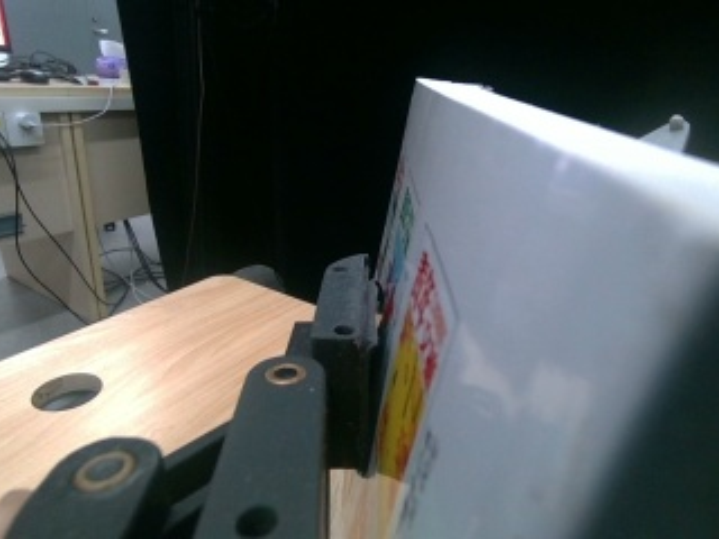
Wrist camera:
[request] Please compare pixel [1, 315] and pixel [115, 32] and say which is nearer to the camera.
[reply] pixel [1, 315]
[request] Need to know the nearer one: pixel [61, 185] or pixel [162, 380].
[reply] pixel [162, 380]
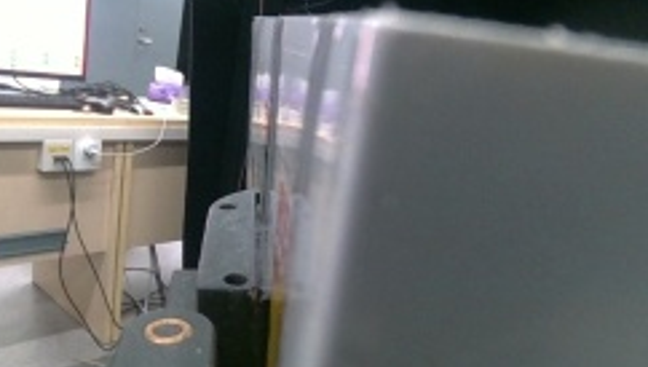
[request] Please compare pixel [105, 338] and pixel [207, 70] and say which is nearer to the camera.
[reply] pixel [207, 70]
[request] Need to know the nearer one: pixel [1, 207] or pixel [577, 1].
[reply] pixel [577, 1]
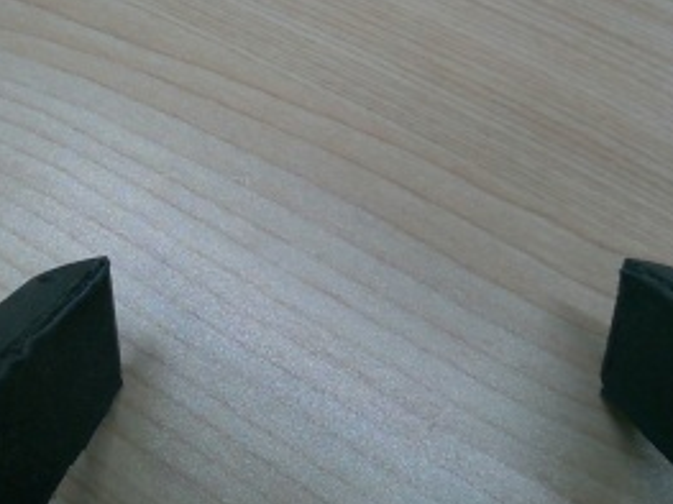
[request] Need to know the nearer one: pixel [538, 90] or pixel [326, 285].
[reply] pixel [326, 285]
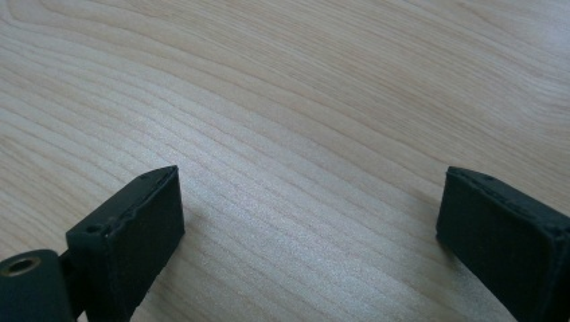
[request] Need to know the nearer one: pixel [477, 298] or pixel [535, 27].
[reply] pixel [477, 298]
